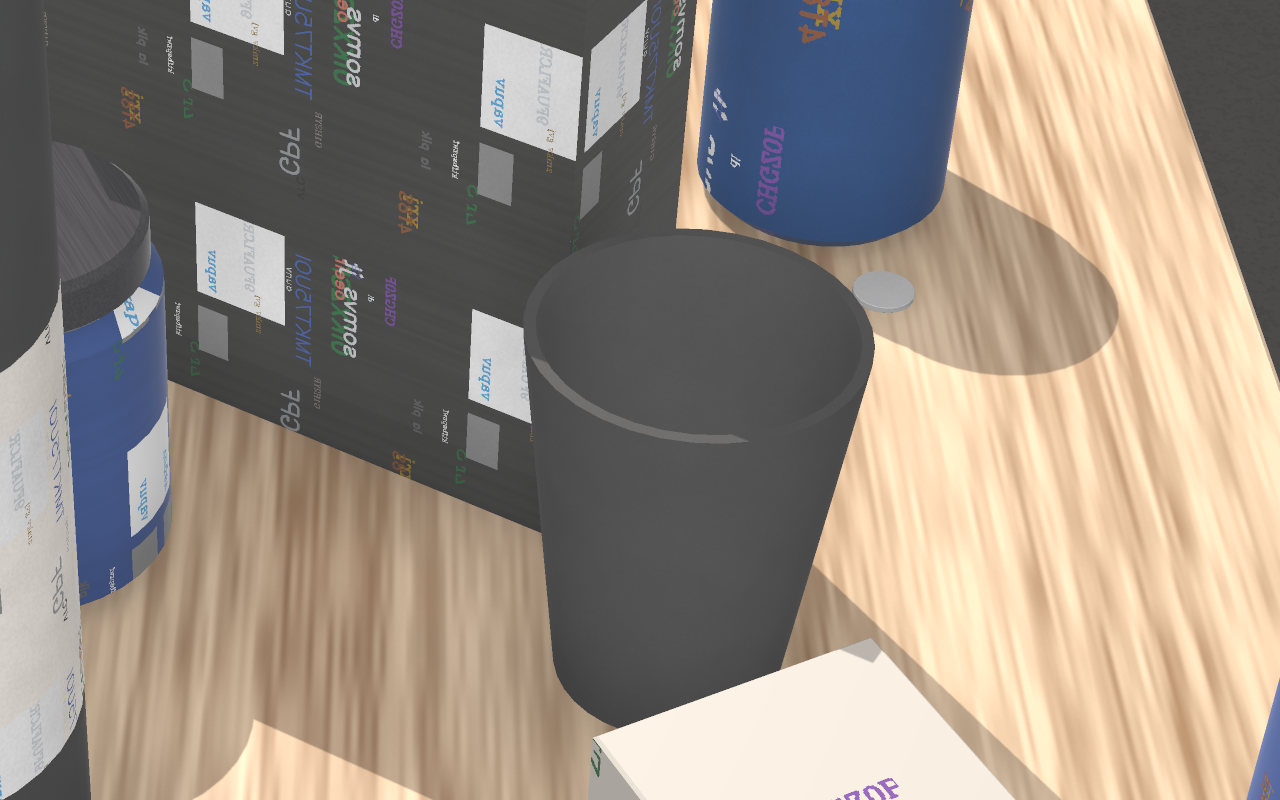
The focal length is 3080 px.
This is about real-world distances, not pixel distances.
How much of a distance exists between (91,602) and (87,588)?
0.042 ft

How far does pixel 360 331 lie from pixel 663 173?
90 millimetres

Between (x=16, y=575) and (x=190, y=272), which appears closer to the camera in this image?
(x=16, y=575)

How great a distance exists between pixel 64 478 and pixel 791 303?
7.47 inches

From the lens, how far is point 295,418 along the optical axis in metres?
0.843

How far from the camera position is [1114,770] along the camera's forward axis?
76.7 cm

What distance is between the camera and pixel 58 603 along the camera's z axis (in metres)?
0.669

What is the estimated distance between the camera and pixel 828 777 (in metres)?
0.660

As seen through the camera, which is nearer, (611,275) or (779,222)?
(611,275)

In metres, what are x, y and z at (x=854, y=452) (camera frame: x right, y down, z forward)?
(0.060, 0.015, 0.858)

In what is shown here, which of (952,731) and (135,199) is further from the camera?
(135,199)

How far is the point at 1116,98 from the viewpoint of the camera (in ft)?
3.315

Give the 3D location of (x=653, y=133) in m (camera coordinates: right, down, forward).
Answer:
(0.003, -0.068, 0.784)

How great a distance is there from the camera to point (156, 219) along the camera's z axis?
828 mm

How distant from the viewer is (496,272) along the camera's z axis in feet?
2.550

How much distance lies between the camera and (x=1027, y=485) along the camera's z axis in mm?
852

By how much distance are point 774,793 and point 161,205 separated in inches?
10.51

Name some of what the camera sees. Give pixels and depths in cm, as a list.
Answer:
- cup (677, 512): 70.6 cm
